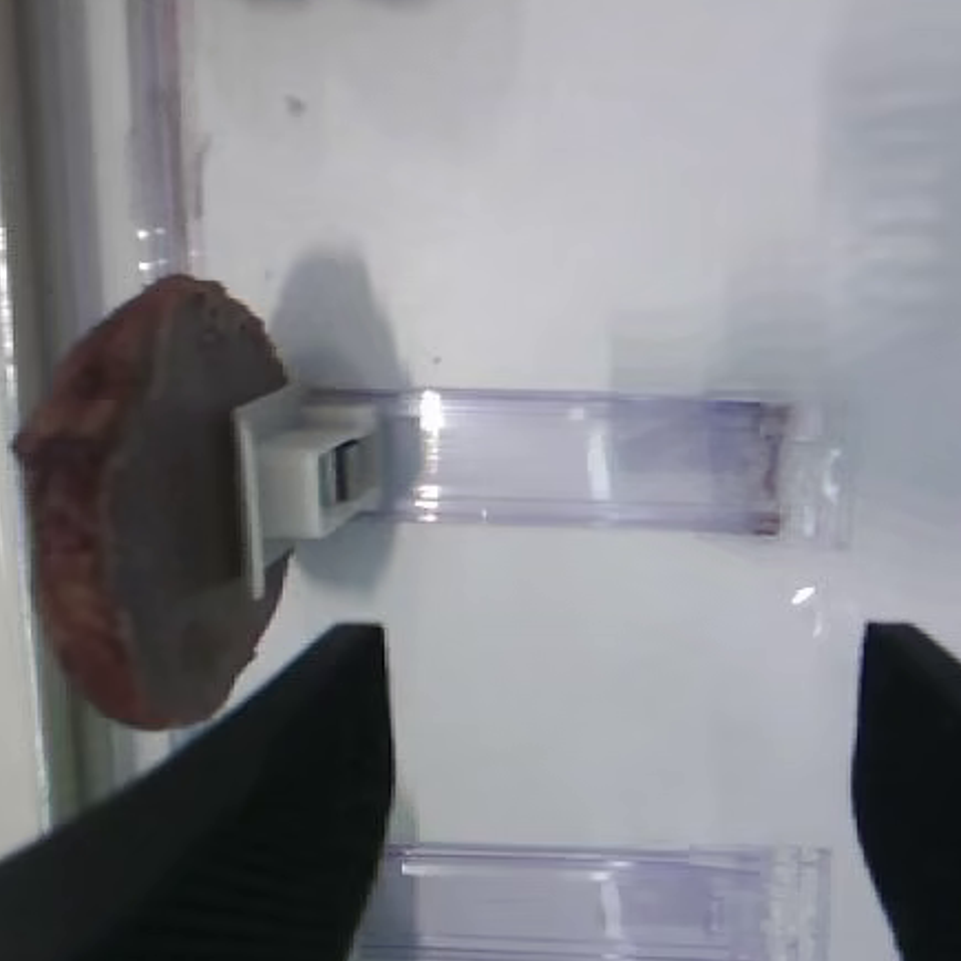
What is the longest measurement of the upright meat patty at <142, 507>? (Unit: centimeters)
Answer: 8.5
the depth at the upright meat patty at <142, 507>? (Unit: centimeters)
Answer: 19.4
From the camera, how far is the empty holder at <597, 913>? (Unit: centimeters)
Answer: 30.2
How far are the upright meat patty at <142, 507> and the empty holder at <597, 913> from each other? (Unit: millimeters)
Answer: 178
